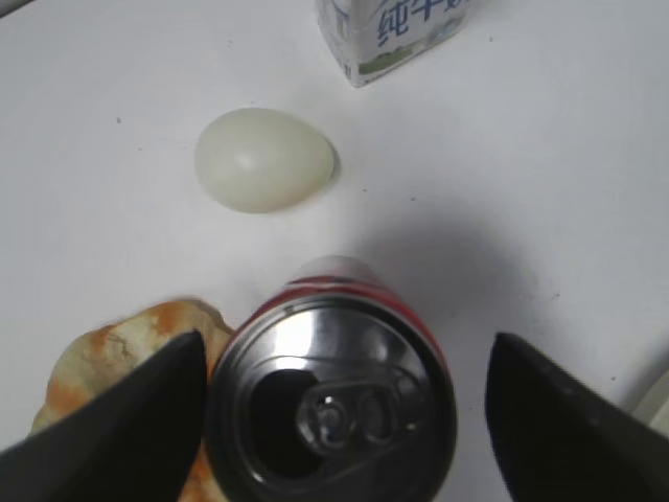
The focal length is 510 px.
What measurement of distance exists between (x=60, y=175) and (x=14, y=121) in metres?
0.035

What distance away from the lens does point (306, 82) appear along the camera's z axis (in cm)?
25.4

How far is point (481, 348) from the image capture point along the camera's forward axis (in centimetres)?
25.1

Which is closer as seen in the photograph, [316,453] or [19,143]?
[316,453]

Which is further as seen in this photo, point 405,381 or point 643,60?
point 643,60

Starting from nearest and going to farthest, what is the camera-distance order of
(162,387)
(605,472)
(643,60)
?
(605,472) → (162,387) → (643,60)

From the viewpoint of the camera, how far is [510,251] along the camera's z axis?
25.1 centimetres

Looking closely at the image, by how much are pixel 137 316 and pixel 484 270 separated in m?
0.165

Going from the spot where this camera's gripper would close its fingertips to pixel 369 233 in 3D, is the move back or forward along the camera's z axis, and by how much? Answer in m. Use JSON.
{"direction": "forward", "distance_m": 0.132}

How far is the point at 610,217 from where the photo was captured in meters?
0.251

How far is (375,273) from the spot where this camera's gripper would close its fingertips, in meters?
0.133

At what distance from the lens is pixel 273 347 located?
112mm

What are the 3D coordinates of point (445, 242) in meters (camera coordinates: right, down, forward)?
(0.053, 0.003, 0.252)

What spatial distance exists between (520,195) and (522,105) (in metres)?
0.044

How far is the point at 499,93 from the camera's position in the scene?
0.827ft

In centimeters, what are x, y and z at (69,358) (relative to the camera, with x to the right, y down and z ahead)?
(-11.5, 5.3, 22.3)

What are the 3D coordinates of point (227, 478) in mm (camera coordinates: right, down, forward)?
(-24, 52, 112)

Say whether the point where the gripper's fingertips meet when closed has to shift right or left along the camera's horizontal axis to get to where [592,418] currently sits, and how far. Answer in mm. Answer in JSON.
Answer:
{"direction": "right", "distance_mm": 38}

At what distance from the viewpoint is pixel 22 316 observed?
0.836 ft

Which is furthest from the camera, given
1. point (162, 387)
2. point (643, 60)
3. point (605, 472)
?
point (643, 60)

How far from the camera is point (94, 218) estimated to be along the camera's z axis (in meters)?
0.255

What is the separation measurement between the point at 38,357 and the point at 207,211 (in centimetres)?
10.9

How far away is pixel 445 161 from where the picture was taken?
9.92 inches

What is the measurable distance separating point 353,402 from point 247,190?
12.9 centimetres

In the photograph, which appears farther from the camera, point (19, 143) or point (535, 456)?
point (19, 143)

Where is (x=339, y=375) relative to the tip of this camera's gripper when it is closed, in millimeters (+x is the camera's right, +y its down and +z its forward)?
(-2, -2, -9)

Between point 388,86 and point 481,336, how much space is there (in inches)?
5.14
